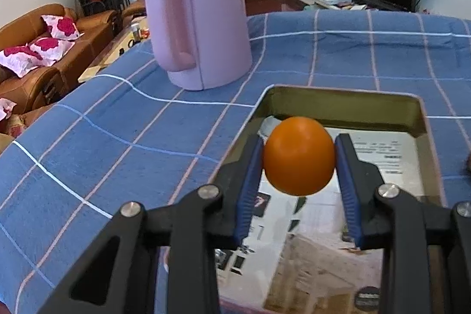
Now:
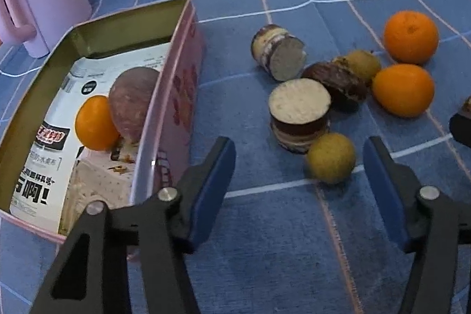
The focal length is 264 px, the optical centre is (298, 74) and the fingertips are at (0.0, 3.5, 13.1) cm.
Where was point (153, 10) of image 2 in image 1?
[379, 98]
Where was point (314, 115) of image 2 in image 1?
out of view
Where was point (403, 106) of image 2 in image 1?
out of view
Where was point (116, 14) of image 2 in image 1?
[336, 90]
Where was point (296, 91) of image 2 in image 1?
out of view
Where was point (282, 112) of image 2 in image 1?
out of view
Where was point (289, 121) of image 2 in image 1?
out of view
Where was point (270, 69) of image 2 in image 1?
out of view
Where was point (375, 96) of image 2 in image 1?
out of view
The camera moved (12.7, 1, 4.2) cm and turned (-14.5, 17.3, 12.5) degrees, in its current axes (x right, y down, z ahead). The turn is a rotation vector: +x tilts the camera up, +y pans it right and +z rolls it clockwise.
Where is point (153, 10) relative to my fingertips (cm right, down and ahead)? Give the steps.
Match in image 1: (379, 98)
Lens distortion: too large to triangulate
Depth ≈ 20.7 cm
Right of the camera ≈ -13.1 cm
Down from the camera ≈ -5.8 cm
Offset = (right, down, depth) - fingertips = (-13.1, -5.8, 20.7) - (0.0, 3.5, 13.1) = (-13.1, -9.3, 7.6) cm
If I closed now, would that point be between the fingertips? no
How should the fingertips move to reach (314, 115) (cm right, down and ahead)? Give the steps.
Match in image 1: out of view, so can't triangulate
Depth ≈ 13.3 cm
Right of the camera = (x - centre x) · depth / focal length = (314 - 298) · 13.3 / 264 = 0.8 cm
Down from the camera = (y - centre y) · depth / focal length = (115 - 74) · 13.3 / 264 = 2.1 cm
Offset = (right, down, depth) - fingertips = (0.8, 2.1, 13.3) - (0.0, 3.5, 13.1) = (0.8, -1.4, 0.2) cm
If I closed now, would that point be between the fingertips? maybe
